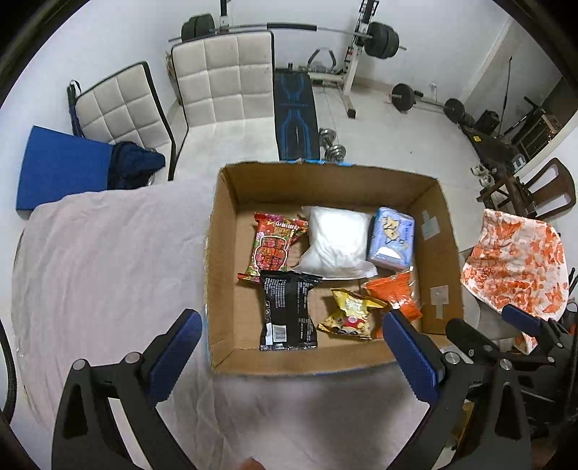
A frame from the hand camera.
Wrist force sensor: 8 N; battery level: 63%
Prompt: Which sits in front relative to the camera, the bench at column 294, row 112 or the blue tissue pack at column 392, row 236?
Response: the blue tissue pack

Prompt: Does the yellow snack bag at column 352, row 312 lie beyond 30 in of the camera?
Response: no

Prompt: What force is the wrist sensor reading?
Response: 8 N

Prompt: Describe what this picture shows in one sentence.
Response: An open cardboard box holding several colourful packets and a white bag sits on a pale covered surface, with dark gripper parts at the edges and gym equipment in the background.

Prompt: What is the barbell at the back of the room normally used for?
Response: Lifting weights for exercise

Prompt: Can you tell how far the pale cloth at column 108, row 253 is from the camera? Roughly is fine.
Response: ~13 in

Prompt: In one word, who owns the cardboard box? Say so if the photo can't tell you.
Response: Unknown

